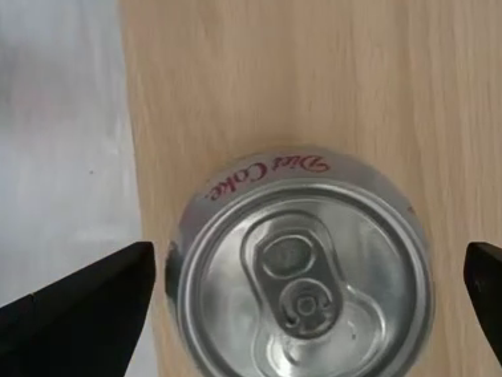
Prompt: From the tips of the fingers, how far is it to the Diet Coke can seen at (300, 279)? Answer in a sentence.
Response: From the end effector fingertips to the Diet Coke can seen at (300, 279) it is 0.7in.

